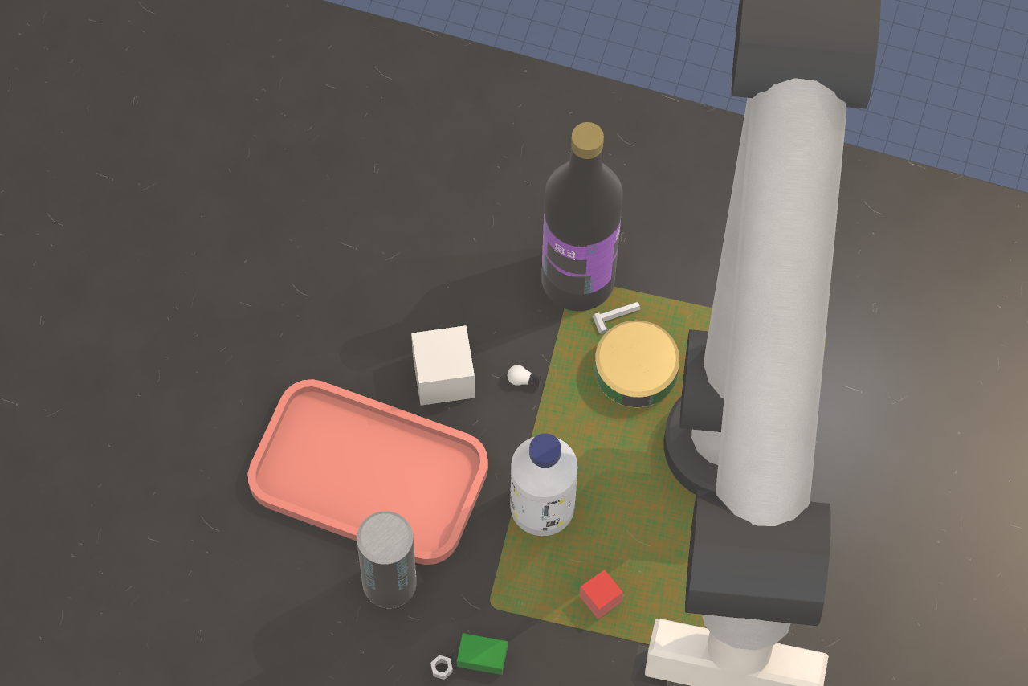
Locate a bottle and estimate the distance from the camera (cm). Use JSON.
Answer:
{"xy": [543, 484], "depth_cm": 256.6}

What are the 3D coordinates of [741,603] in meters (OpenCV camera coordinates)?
(0.172, 0.197, 2.041)

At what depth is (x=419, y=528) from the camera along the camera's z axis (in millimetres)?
2669

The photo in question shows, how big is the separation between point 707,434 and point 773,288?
0.609 meters

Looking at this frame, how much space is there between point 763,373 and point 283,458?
2.616 feet

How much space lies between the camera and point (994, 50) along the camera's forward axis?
363.9 cm

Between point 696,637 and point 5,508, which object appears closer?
point 696,637

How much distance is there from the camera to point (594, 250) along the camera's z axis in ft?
8.692

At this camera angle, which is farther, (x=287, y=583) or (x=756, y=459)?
(x=287, y=583)

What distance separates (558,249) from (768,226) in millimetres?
659

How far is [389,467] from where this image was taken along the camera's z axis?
269.6 cm

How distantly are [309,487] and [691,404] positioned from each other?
411 millimetres

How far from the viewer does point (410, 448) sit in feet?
8.874

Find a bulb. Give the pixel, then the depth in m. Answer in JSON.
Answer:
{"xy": [523, 377], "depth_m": 2.723}

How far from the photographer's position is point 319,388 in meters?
2.719

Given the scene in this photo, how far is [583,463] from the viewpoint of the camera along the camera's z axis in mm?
2702

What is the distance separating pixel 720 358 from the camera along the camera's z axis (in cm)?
246.6

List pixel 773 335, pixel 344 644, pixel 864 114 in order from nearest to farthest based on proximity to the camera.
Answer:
pixel 773 335
pixel 344 644
pixel 864 114

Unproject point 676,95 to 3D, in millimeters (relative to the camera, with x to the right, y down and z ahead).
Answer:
(218, -331, 3606)
